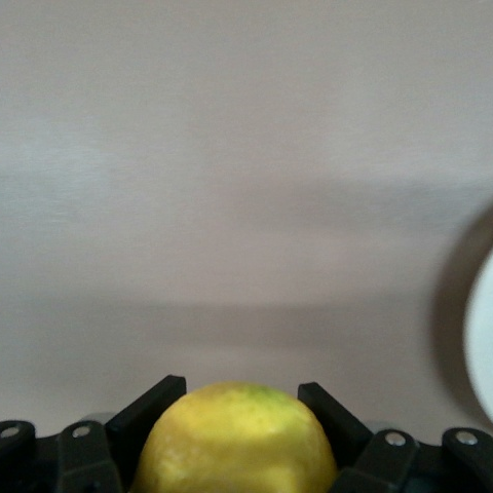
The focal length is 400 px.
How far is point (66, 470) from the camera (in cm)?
8.9
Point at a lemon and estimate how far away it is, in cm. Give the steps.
Pixel: (234, 442)
Edge pixels: (148, 437), (326, 437)
Size in pixels = 326 − 148 = 178 px
Real size ≈ 4.9 cm
Distance from the camera = focal length × real size ÷ size in pixels = 400 × 4.9 ÷ 178 = 11.0 cm
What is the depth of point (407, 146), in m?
0.254
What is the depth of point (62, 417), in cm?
26.5
